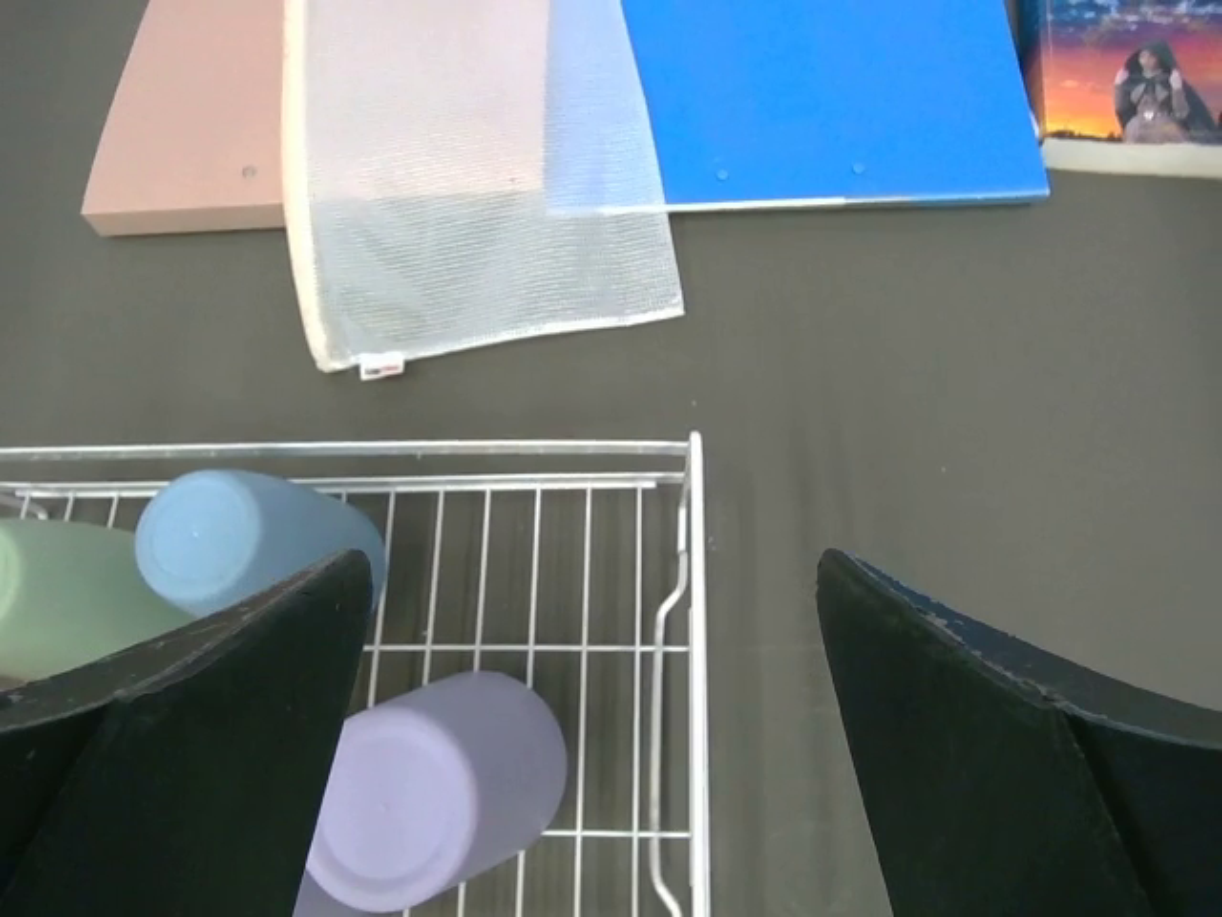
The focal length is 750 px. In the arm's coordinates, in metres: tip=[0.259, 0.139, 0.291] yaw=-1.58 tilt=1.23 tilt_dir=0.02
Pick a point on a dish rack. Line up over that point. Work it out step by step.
Dish rack: pixel (545, 558)
Where the gripper would land: (638, 676)
Gap right in the image ≈ -0.053 m
Gap up in the image ≈ 0.066 m
Image right, in the arm's axes = (cos(yaw), sin(yaw)) = (cos(-1.58), sin(-1.58)) = (-0.009, -1.000)
Image up, in the arm's axes = (-sin(yaw), cos(yaw)) = (1.000, -0.009)
Move = gap right · image right + gap up · image up = -0.053 · (-0.009, -1.000) + 0.066 · (1.000, -0.009) = (0.066, 0.052) m
Goal = tip + move = (0.259, 0.139) + (0.066, 0.052) = (0.325, 0.191) m
Length of the move = √(0.066² + 0.052²) = 0.084 m
Already lined up (within 0.02 m)? 0.084 ≥ 0.02, so no
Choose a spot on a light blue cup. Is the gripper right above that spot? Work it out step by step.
Light blue cup: pixel (222, 535)
Where the gripper would land: (638, 676)
Gap right in the image ≈ -0.154 m
Gap up in the image ≈ 0.042 m
Image right, in the arm's axes = (cos(yaw), sin(yaw)) = (cos(-1.58), sin(-1.58)) = (-0.009, -1.000)
Image up, in the arm's axes = (-sin(yaw), cos(yaw)) = (1.000, -0.009)
Move = gap right · image right + gap up · image up = -0.154 · (-0.009, -1.000) + 0.042 · (1.000, -0.009) = (0.043, 0.154) m
Goal = tip + move = (0.259, 0.139) + (0.043, 0.154) = (0.302, 0.293) m
Length of the move = √(0.043² + 0.154²) = 0.160 m
Lined up (within 0.02 m)? 0.160 ≥ 0.02, so no
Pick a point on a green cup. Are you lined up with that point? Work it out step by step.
Green cup: pixel (79, 602)
Where the gripper would land: (638, 676)
Gap right in the image ≈ -0.235 m
Gap up in the image ≈ 0.023 m
Image right, in the arm's axes = (cos(yaw), sin(yaw)) = (cos(-1.58), sin(-1.58)) = (-0.009, -1.000)
Image up, in the arm's axes = (-sin(yaw), cos(yaw)) = (1.000, -0.009)
Move = gap right · image right + gap up · image up = -0.235 · (-0.009, -1.000) + 0.023 · (1.000, -0.009) = (0.025, 0.235) m
Goal = tip + move = (0.259, 0.139) + (0.025, 0.235) = (0.284, 0.374) m
Length of the move = √(0.025² + 0.235²) = 0.236 m
Lined up (within 0.02 m)? 0.236 ≥ 0.02, so no
